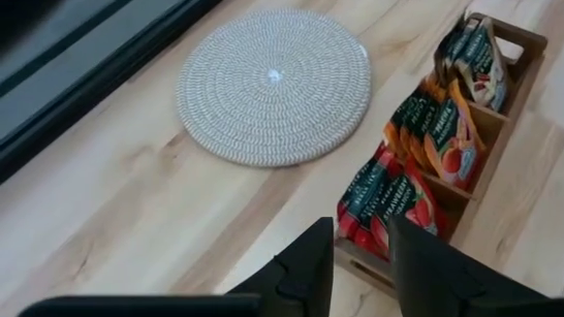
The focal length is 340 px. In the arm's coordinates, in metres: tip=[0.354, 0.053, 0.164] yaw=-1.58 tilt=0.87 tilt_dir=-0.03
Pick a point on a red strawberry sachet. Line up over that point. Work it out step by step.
Red strawberry sachet: at (407, 198)
Going straight down, the gripper lands at: (341, 308)
Offset right in the picture ~ 0.042 m
Offset up in the picture ~ 0.061 m
Picture right, in the arm's axes = (cos(yaw), sin(yaw)) = (cos(-1.58), sin(-1.58)) = (-0.009, -1.000)
Picture up, in the arm's axes = (-sin(yaw), cos(yaw)) = (1.000, -0.009)
Move = offset right * picture right + offset up * picture up = 0.042 * (-0.009, -1.000) + 0.061 * (1.000, -0.009) = (0.061, -0.043) m
Target = tip + move = (0.354, 0.053) + (0.061, -0.043) = (0.415, 0.010) m
Distance to move = sqrt(0.061**2 + (-0.043)**2) = 0.075 m
Lined up before moving (within 0.02 m)? 0.075 >= 0.02, so no
